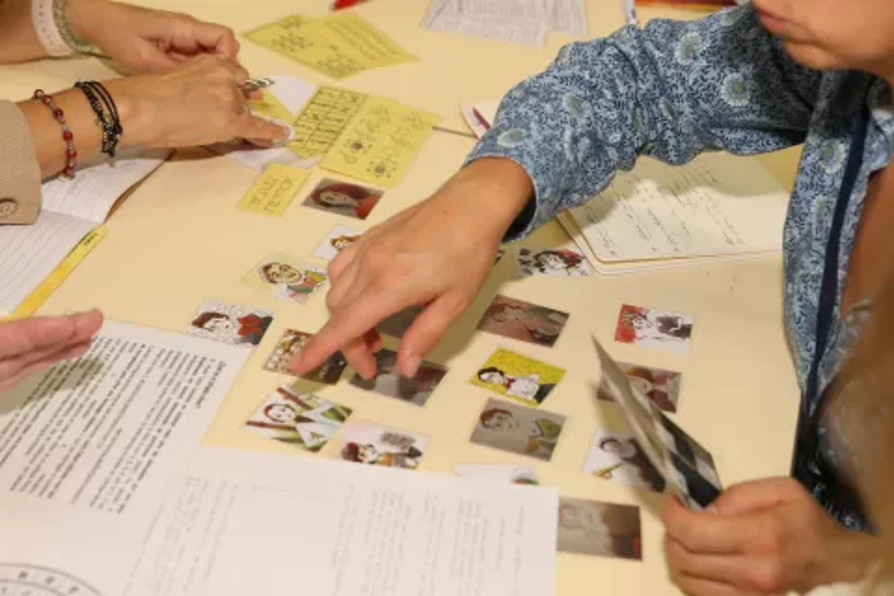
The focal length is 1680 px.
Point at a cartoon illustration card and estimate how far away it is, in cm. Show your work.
Pixel: (662, 440)
Edge pixels: (593, 338), (710, 501)
Size in the image = √((710 − 593)² + (501 − 338)²) = 201 px
True size ≈ 12.3 cm
Distance from the camera = focal length × true size / size in the image = 1680 × 12.3 / 201 = 102.8 cm
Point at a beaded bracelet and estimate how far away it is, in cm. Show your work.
Pixel: (64, 133)
Edge pixels: (41, 90), (73, 176)
Size in the image = √((73 − 41)² + (176 − 90)²) = 92 px
True size ≈ 6.8 cm
Distance from the camera = focal length × true size / size in the image = 1680 × 6.8 / 92 = 124.2 cm
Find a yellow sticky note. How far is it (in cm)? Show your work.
Pixel: (330, 43)
Edge pixels: (248, 32), (414, 56)
Size in the image = √((414 − 248)² + (56 − 32)²) = 168 px
True size ≈ 14.8 cm
Distance from the camera = focal length × true size / size in the image = 1680 × 14.8 / 168 = 148.0 cm
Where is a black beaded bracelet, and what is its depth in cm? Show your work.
Pixel: (103, 114)
Edge pixels: (90, 81), (114, 155)
Size in the image = √((114 − 90)² + (155 − 81)²) = 78 px
True size ≈ 5.9 cm
Distance from the camera = focal length × true size / size in the image = 1680 × 5.9 / 78 = 127.1 cm
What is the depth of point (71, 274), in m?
1.200
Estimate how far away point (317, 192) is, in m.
1.299
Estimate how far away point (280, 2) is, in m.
1.543
